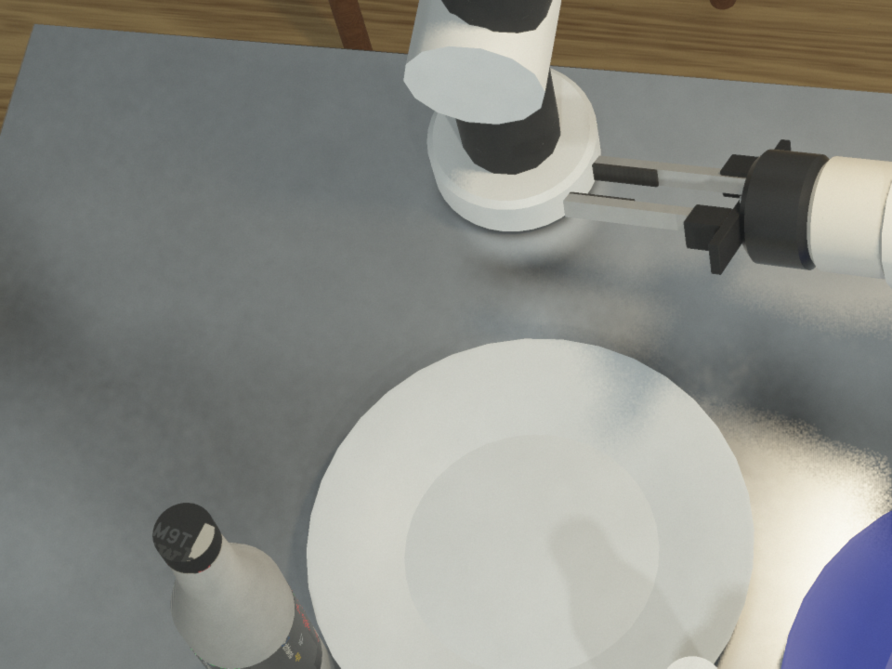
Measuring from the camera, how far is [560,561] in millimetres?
1278

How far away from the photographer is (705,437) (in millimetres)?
1282

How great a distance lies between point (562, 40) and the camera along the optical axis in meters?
2.363

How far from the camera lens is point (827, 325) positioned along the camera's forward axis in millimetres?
1324

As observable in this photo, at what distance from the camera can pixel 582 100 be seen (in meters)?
1.374

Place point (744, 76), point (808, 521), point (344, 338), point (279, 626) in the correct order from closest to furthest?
1. point (279, 626)
2. point (808, 521)
3. point (344, 338)
4. point (744, 76)

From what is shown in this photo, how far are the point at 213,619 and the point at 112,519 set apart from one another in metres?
0.231

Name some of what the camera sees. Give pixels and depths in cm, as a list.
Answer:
- bottle [232, 598]: 111.3 cm

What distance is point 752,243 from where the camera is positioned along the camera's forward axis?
1.185 meters

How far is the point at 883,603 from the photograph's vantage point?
4.051 ft

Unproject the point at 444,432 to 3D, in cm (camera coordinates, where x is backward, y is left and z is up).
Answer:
(-131.8, 0.1, -5.7)

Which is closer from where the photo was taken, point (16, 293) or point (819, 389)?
point (819, 389)

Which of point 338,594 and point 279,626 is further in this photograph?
point 338,594

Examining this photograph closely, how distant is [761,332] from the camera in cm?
132.8

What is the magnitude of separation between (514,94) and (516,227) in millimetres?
140

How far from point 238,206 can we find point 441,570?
28.2 centimetres

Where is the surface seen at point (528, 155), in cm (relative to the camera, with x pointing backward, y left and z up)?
(-134.3, -4.9, 10.6)
